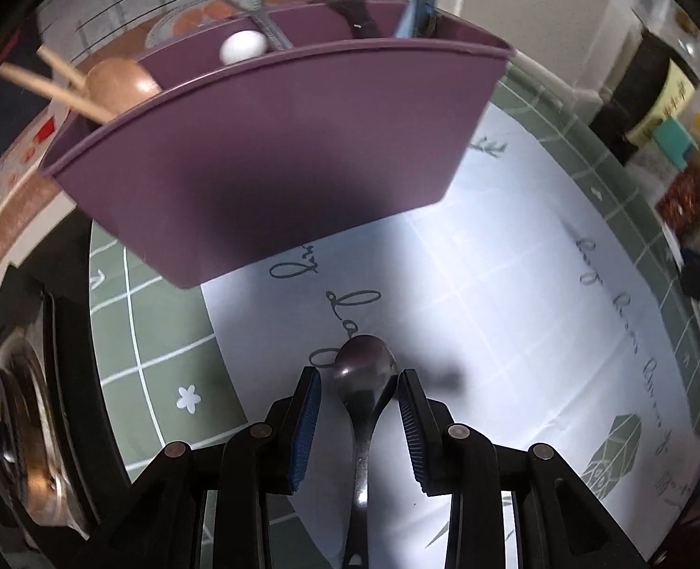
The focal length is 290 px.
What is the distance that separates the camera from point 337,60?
2.65 inches

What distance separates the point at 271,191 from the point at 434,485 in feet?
0.385

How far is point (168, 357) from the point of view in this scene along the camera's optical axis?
0.417 ft

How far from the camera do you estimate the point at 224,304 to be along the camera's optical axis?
0.465 ft

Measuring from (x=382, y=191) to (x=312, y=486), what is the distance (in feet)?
0.475

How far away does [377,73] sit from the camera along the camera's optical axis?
0.076 m

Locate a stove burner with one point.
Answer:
[22,428]

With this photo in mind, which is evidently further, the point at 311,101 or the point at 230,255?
the point at 230,255

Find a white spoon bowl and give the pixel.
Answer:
(243, 45)

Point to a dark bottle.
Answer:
(648, 90)

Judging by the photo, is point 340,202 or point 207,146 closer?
point 207,146

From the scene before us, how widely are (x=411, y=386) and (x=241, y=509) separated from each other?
0.243 feet

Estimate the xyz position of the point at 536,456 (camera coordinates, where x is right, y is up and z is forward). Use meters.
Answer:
(0.052, -0.047, 0.058)

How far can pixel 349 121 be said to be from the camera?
3.66 inches

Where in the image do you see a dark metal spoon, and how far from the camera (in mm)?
[364,396], 119 mm

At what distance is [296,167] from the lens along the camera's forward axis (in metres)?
0.105

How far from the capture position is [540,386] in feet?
0.404

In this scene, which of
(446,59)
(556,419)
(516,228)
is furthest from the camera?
(516,228)

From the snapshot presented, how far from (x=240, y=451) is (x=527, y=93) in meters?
0.382

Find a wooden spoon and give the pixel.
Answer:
(120, 83)

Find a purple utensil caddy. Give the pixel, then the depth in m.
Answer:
[281, 160], 0.098 m

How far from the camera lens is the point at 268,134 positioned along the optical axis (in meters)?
0.085

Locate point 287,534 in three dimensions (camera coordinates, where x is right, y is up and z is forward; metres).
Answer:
(-0.030, -0.114, 0.094)
